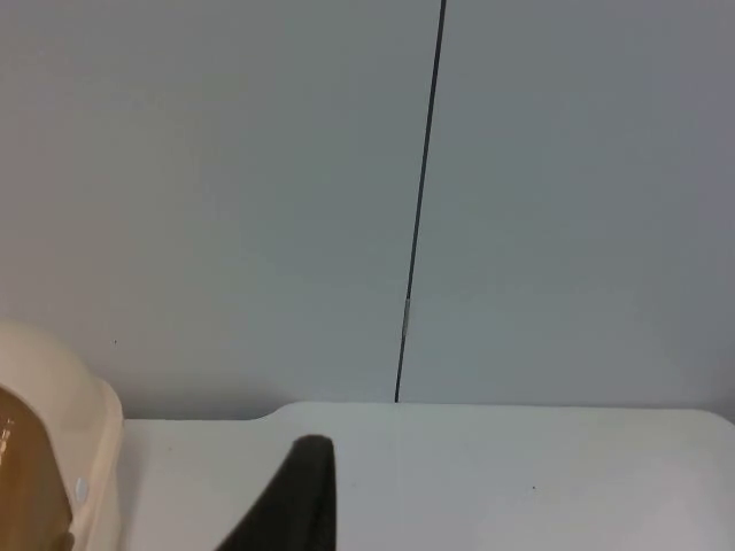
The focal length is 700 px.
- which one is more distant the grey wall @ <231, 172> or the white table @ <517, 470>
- The white table.
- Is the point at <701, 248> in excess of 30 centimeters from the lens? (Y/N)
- Y.
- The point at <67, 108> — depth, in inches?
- 21.5 inches.
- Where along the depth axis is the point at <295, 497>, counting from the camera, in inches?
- 3.6 inches.
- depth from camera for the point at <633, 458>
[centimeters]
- 72.7 centimeters.
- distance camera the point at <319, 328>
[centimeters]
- 69.7 centimeters.
